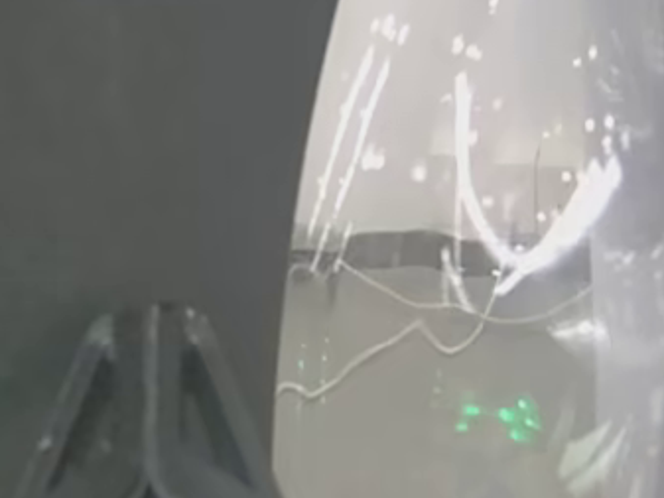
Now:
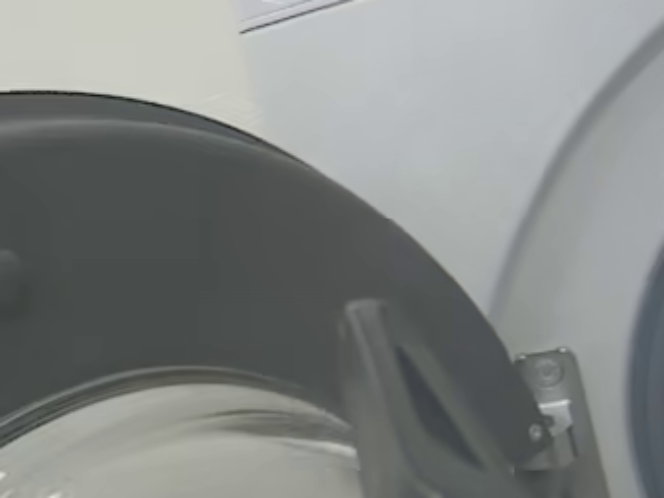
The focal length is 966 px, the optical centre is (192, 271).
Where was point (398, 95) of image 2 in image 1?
out of view
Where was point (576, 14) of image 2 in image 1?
out of view
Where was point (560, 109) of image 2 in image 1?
out of view
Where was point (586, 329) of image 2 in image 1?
out of view
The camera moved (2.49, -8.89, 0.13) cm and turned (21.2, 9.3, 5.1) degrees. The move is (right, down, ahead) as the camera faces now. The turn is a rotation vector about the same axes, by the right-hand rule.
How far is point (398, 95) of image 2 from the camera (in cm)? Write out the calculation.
Match in image 1: out of view, so can't triangulate
Estimated depth ≈ 43.2 cm
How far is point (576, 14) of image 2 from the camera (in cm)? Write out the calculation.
Match in image 1: out of view, so can't triangulate
Estimated depth ≈ 40.7 cm
